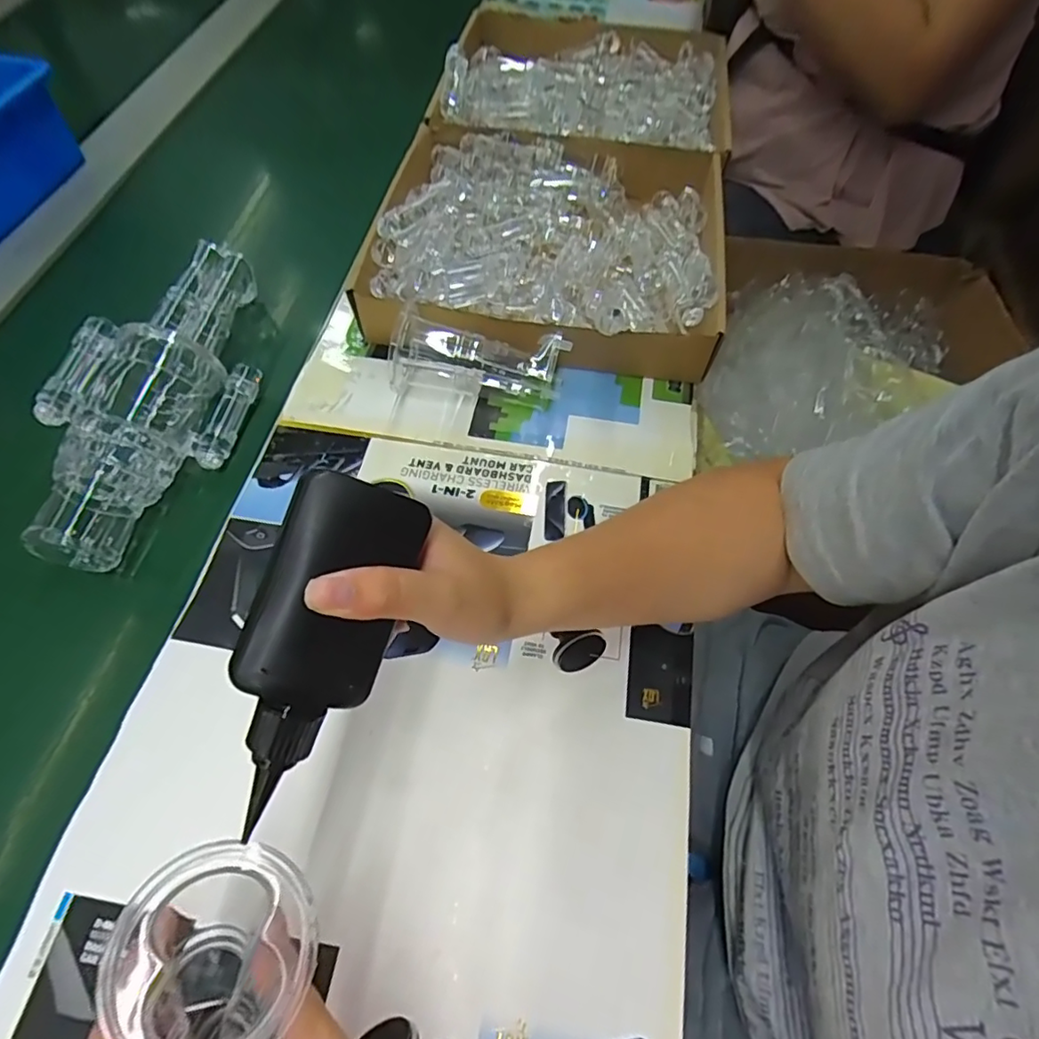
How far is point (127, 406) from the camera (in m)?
0.42
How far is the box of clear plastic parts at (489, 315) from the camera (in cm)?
54.4
